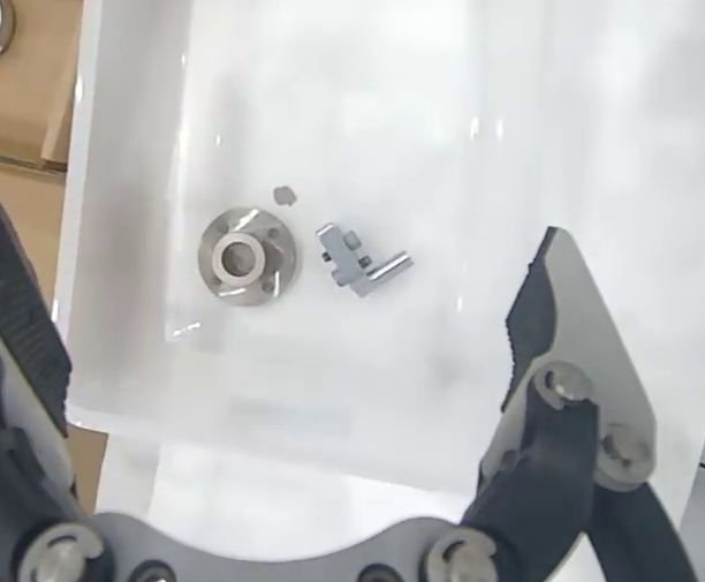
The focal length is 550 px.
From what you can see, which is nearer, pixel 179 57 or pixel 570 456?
pixel 570 456

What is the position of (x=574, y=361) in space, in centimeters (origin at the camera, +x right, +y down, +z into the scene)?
(3.6, 1.1, 10.1)

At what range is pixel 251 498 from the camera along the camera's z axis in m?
0.332

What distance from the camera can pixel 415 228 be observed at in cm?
31.4

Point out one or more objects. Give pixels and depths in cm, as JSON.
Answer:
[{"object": "small angular metal bracket", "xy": [361, 264], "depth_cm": 30.8}, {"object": "round flanged metal hub", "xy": [240, 261], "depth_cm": 31.3}, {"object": "tiny dark chip", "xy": [286, 191], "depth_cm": 31.3}]

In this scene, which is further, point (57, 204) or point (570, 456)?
point (57, 204)

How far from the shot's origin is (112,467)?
32.8 cm

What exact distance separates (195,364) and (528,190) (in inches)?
8.20

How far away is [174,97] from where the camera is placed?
304 mm

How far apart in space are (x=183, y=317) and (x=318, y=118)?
0.141 metres

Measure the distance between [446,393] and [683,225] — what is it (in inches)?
5.86

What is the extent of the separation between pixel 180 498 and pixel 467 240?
0.731 feet

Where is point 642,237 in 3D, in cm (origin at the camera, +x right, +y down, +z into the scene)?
(14.8, -2.8, 31.3)

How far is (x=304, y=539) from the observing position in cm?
33.6

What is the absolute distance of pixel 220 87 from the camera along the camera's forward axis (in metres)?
0.306

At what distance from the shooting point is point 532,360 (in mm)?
107

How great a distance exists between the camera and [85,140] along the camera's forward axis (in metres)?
0.224

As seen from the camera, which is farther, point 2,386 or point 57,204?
point 57,204
